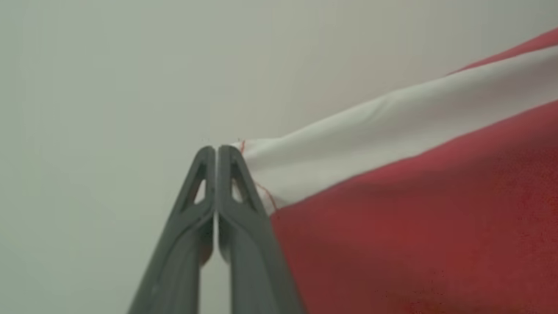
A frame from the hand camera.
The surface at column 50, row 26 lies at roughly 0.349 m from the camera.
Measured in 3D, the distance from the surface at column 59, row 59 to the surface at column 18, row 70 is 0.047 m.
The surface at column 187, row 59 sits 0.401 m from the camera.
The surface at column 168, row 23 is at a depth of 0.389 m.
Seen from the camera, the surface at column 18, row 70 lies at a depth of 0.344 m.
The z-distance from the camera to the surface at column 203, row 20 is 0.400 m.
